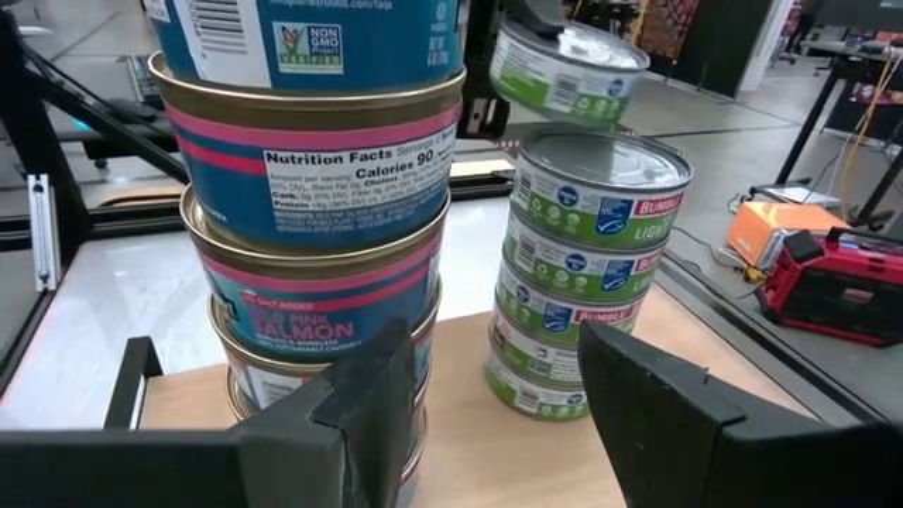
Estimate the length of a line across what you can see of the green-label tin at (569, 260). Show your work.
Physical size ≈ 7.6 cm
Endpoints: (504, 246), (652, 278)
Size in the image = √((652 − 504)² + (278 − 246)²) = 151 px
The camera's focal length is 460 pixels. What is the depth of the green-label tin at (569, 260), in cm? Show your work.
Depth = focal length × physical size / size in the image = 460 × 7.6 / 151 = 23.2 cm
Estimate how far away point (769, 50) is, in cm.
511.7
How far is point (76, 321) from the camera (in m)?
0.524
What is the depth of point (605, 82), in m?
0.221
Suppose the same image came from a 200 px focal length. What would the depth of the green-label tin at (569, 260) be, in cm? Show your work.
Depth = focal length × physical size / size in the image = 200 × 7.6 / 151 = 10.1 cm
